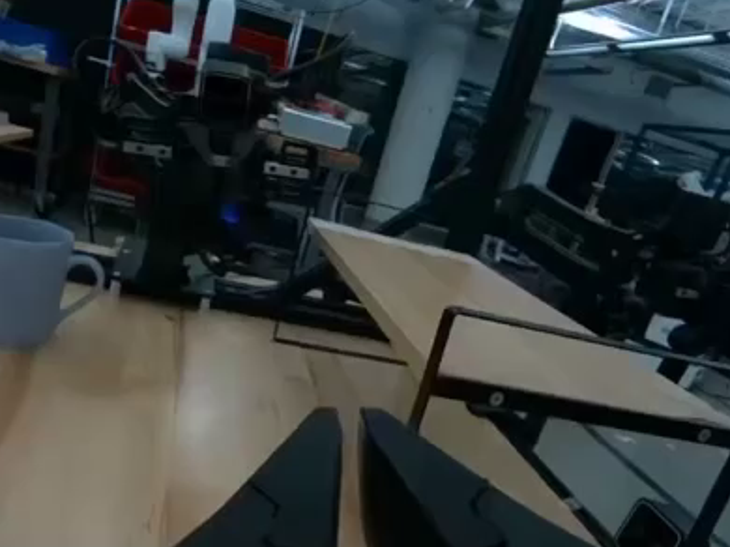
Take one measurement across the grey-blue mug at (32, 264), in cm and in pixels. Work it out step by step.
Real size ≈ 12.0 cm
Endpoints: (32, 218), (32, 347)
Apparent size = 347 - 218 = 129 px
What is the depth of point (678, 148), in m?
4.161
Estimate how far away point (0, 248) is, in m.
0.491
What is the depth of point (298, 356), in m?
0.714
